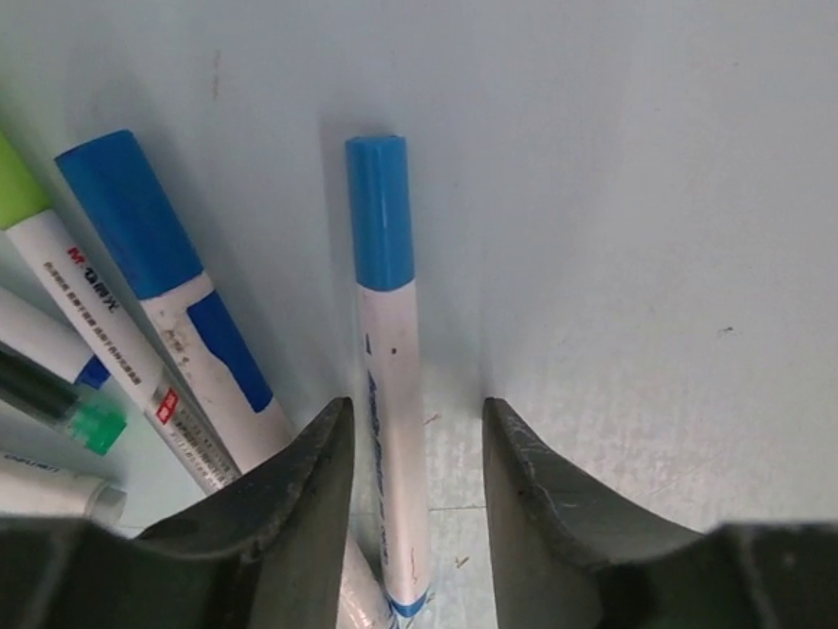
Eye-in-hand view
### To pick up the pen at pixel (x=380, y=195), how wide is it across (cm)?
1.2 cm

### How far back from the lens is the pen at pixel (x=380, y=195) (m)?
0.123 m

